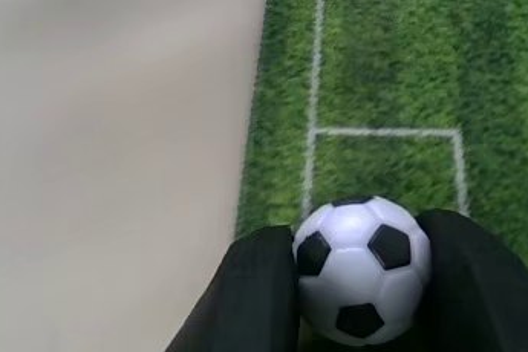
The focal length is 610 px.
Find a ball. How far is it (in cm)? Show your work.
Location: (361, 253)
Edge pixels: (356, 199), (371, 343)
Size in the image = √((371 − 356)² + (343 − 199)²) = 145 px
Real size ≈ 2.0 cm
Distance from the camera = focal length × real size ÷ size in the image = 610 × 2.0 ÷ 145 = 8.4 cm
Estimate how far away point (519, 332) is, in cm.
6.5
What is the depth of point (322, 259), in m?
0.084
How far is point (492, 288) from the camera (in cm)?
7.1
